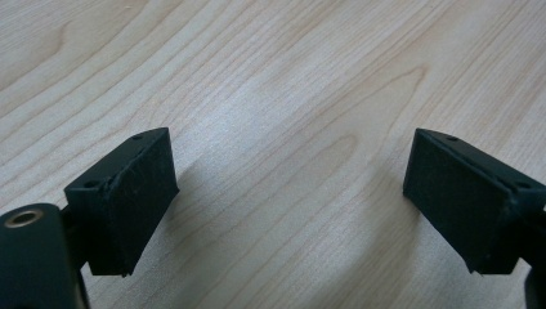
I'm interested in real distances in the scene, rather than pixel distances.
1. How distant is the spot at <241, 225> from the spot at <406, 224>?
That's roughly 5.7 cm.
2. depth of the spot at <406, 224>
It's 9.7 cm away.
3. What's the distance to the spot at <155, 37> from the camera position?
Maybe 12.7 cm.
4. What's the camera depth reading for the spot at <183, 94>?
Somewhere near 11.6 cm.
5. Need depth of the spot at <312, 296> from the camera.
Approximately 8.8 cm.
